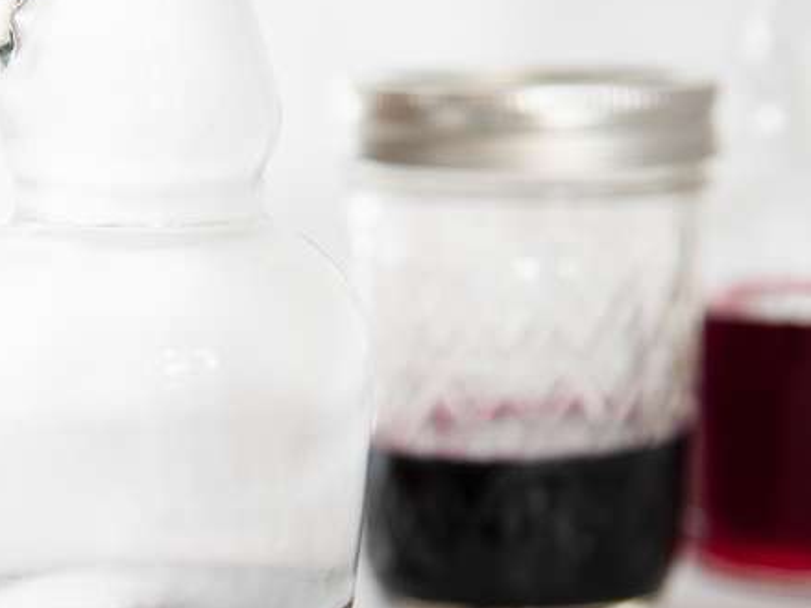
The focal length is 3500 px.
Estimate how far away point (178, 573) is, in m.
0.565
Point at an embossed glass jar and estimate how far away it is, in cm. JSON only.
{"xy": [531, 335], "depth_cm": 68.0}
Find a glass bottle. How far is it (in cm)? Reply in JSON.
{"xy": [124, 307], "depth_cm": 55.4}
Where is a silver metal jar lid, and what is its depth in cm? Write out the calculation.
Location: (540, 122)
Endpoints: (361, 122), (710, 122)
Span in pixels = 710 - 361 = 349 px
Real span ≈ 6.6 cm
Depth = focal length * real span / span in pixels = 3500 * 6.6 / 349 = 66.2 cm
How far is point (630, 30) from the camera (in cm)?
87.0
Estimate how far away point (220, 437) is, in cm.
55.5
